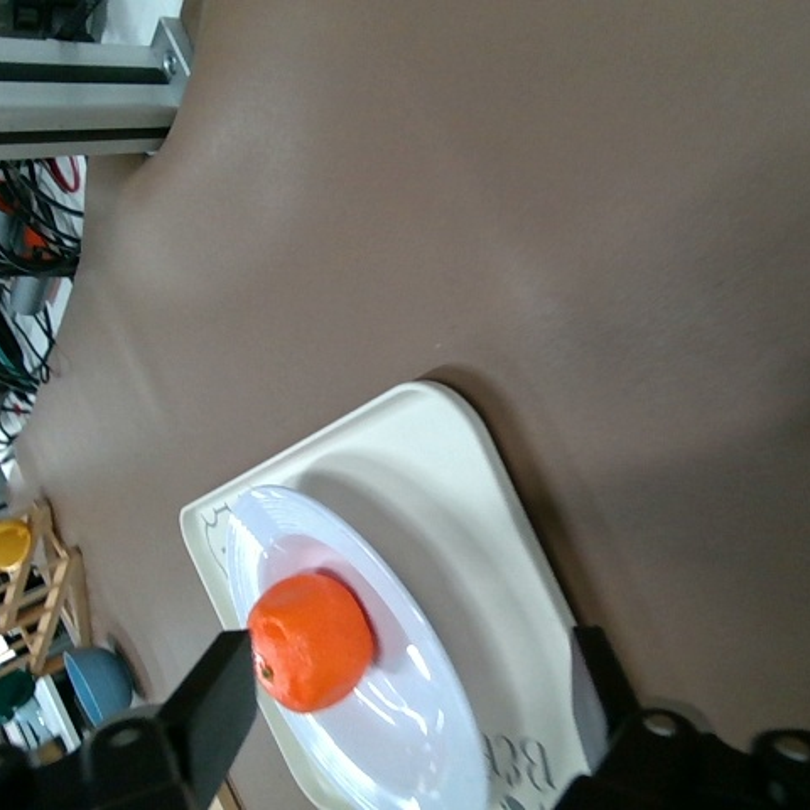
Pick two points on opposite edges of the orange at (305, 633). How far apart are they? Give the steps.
Actual span ~ 7.3 cm
Edge pixels: (286, 580), (332, 703)
Span in the image = sqrt((332 - 286)**2 + (703 - 580)**2) = 131 px
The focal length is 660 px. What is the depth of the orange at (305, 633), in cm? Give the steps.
Depth = focal length * actual span / span in the image = 660 * 7.3 / 131 = 36.8 cm
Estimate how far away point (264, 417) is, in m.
0.406
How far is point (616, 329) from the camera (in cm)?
21.6
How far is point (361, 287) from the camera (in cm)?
30.0
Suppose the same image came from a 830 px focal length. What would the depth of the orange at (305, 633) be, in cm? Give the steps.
Depth = focal length * actual span / span in the image = 830 * 7.3 / 131 = 46.3 cm
